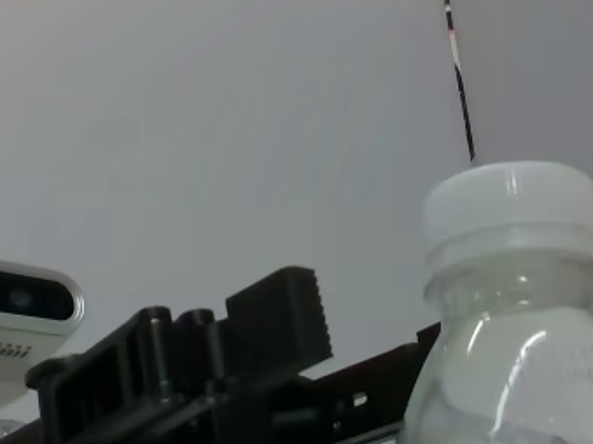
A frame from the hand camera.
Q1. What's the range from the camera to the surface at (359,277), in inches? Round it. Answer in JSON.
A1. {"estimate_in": 32}

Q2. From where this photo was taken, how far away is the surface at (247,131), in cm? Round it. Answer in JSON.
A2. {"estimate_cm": 79}

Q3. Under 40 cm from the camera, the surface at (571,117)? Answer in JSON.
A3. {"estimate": false}

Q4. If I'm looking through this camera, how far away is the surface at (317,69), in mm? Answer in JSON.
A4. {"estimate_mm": 802}

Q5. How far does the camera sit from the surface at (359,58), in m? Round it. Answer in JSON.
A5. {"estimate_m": 0.81}

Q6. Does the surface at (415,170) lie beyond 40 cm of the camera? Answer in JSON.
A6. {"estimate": true}

